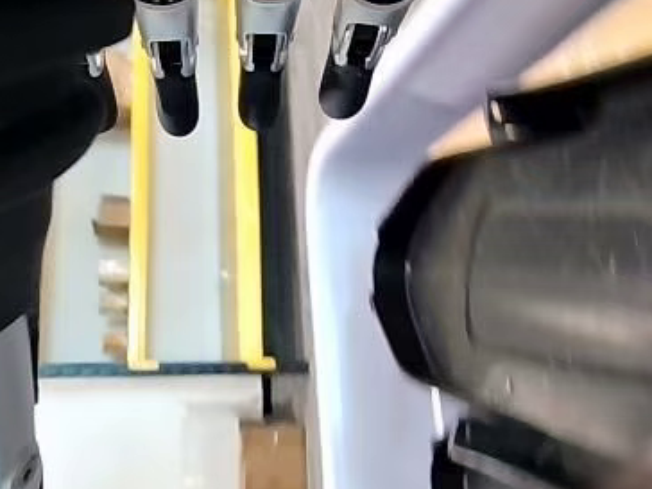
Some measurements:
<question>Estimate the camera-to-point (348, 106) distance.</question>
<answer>Approximately 17.2 cm.</answer>
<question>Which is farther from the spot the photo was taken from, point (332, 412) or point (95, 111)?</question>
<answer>Point (332, 412) sits farther back.</answer>
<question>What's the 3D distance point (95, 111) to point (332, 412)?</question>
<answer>~37.4 cm</answer>
